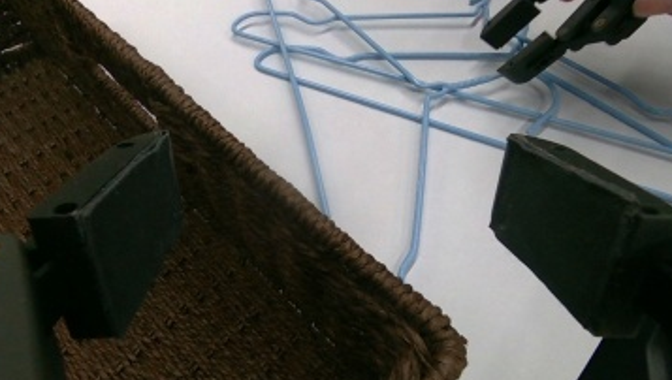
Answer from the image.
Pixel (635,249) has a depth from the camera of 7.1 centimeters.
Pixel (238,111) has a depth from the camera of 30.2 centimeters.
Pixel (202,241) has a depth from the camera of 24.0 centimeters.
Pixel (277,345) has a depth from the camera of 21.1 centimeters.
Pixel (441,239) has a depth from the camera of 25.5 centimeters.
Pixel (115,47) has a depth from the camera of 16.1 centimeters.
